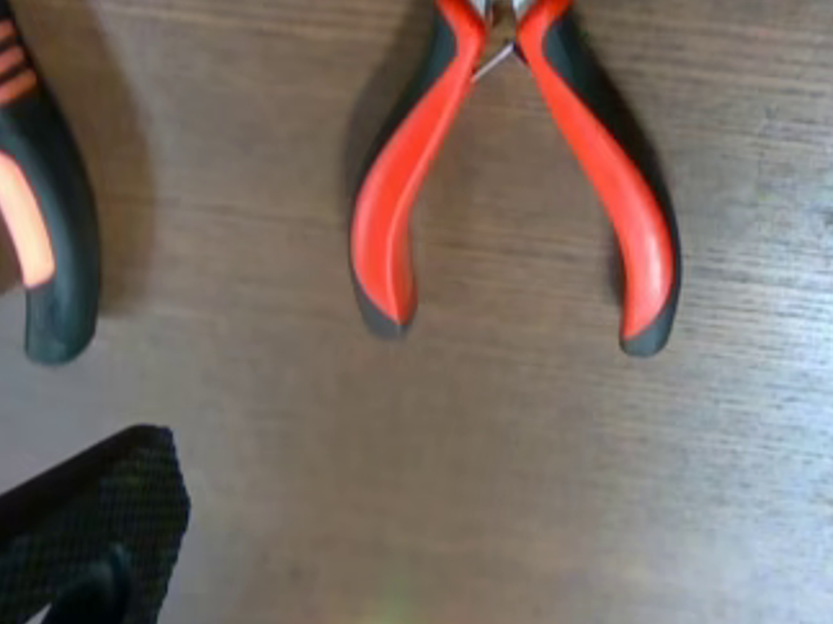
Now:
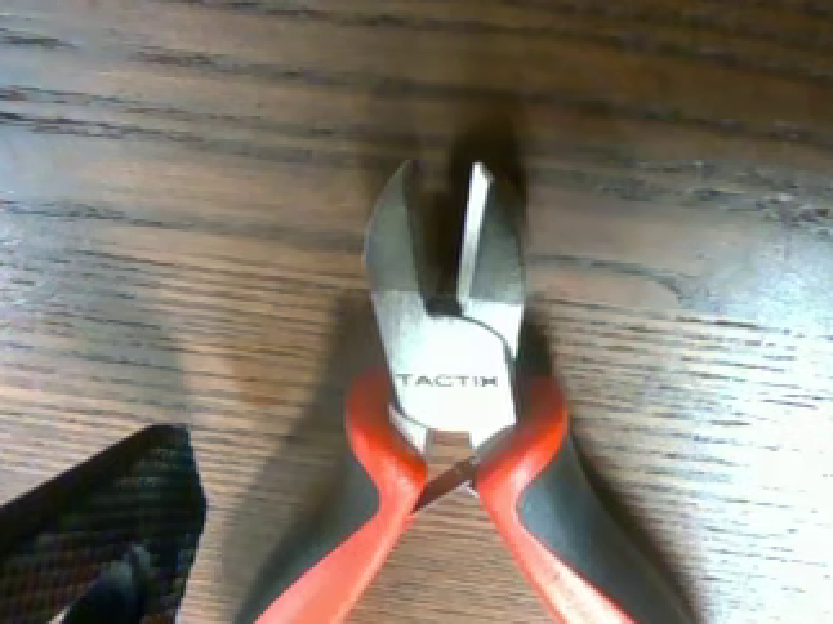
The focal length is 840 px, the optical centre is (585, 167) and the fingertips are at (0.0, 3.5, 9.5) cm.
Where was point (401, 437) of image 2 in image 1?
[469, 3]
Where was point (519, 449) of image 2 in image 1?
[542, 3]
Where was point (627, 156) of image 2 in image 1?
out of view
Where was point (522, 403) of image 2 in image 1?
out of view
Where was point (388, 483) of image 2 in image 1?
[462, 35]
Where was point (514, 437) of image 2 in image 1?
out of view
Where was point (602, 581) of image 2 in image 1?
[597, 114]
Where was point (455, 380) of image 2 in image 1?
out of view
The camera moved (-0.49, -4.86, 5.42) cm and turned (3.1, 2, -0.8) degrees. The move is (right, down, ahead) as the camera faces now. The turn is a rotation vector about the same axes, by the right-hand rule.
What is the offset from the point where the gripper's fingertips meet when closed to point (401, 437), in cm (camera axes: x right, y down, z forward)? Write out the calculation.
Same point in image 1: (469, 3)
Lens distortion: small
Corrected for the turn = (469, 3) rotated by (-3.1, -2, 0.8) degrees = (442, 47)
Disparity in y = 47 - 437 = -390 px
Pixels from centre = 47 - 167 = -120 px
Depth = (focal length · move down - pixels from centre · move ahead) / disparity = (840 · (-4.86) - (-120) · 5.42) / (-390) = (-4082.4 - (-650.4)) / (-390) = -3432 / (-390) = 8.8 cm
Right of the camera = (x - centre x) · depth / focal length = (401 - 585) · 8.8 / 840 = -1.9 cm
Down from the camera = (y - centre y) · depth / focal length = (437 - 167) · 8.8 / 840 = 2.8 cm
Offset = (right, down, depth) - fingertips = (-1.9, 2.8, 8.8) - (0.0, 3.5, 9.5) = (-1.9, -0.7, -0.7) cm
Would closing now pinch that exact spot? yes
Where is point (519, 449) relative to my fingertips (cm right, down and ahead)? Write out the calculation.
Same point in image 1: (542, 3)
Lens distortion: small
Corrected for the turn = (542, 3) rotated by (-3.1, -2, 0.8) degrees = (515, 49)
Disparity in y = 49 - 449 = -400 px
Pixels from centre = 49 - 167 = -118 px
Depth = (focal length · move down - pixels from centre · move ahead) / disparity = (840 · (-4.86) - (-118) · 5.42) / (-400) = (-4082.4 - (-639.56)) / (-400) = -3442.84 / (-400) = 8.6 cm
Right of the camera = (x - centre x) · depth / focal length = (519 - 585) · 8.6 / 840 = -0.7 cm
Down from the camera = (y - centre y) · depth / focal length = (449 - 167) · 8.6 / 840 = 2.9 cm
Offset = (right, down, depth) - fingertips = (-0.7, 2.9, 8.6) - (0.0, 3.5, 9.5) = (-0.7, -0.6, -0.9) cm
Would closing now pinch that exact spot? yes
